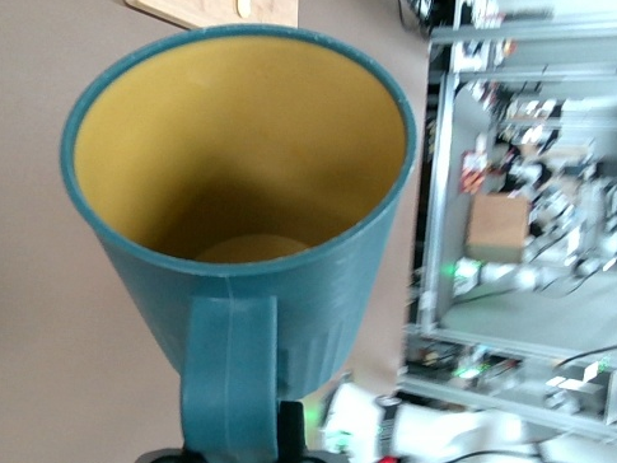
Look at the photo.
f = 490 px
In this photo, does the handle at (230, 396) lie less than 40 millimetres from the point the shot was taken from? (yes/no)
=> no
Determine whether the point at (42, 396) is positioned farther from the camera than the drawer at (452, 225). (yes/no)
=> drawer not visible
